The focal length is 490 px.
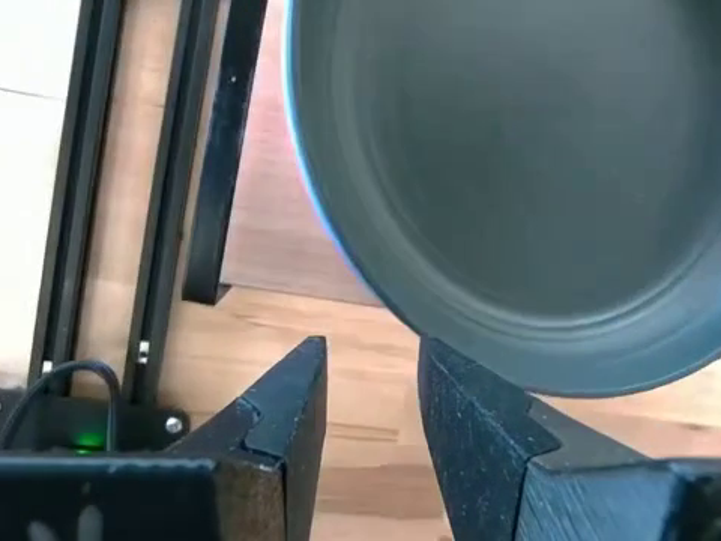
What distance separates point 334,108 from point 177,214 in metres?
0.189

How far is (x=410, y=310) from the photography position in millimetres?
156

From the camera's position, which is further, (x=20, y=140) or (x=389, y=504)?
(x=389, y=504)

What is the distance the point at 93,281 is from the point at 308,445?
11.22 inches

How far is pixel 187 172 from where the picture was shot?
0.306 meters

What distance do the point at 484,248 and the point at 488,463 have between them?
0.112m

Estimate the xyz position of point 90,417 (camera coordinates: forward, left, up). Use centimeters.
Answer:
(29.2, 16.8, -9.1)

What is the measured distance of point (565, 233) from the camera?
0.586 feet

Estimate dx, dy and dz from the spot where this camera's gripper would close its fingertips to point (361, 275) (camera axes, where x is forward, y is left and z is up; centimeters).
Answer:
(3.5, 0.4, 1.8)

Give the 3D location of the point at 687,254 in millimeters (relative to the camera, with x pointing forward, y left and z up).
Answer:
(182, -119, 6)

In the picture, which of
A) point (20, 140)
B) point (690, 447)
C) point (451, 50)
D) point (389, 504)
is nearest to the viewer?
point (451, 50)

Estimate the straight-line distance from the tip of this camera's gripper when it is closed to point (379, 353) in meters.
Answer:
0.245

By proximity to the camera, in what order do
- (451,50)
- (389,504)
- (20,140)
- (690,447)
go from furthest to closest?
(690,447) > (389,504) > (20,140) > (451,50)

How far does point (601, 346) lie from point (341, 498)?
0.248 meters

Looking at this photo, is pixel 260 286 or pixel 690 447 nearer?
pixel 260 286

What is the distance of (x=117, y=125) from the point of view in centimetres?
30.0

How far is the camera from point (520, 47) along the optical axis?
0.172m

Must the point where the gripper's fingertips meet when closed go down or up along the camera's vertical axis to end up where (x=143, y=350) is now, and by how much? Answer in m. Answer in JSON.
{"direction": "down", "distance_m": 0.031}

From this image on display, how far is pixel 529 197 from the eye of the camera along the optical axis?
176 millimetres

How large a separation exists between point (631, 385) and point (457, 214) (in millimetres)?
82

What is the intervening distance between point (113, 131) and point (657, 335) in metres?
0.310

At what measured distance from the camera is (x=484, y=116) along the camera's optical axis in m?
0.171

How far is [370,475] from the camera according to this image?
1.171ft

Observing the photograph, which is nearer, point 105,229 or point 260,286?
point 260,286

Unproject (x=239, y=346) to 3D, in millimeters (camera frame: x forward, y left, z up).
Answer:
(329, 83, -52)

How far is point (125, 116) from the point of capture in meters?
0.301

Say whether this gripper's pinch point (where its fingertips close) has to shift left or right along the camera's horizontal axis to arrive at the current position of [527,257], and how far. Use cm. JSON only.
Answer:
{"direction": "right", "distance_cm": 5.5}
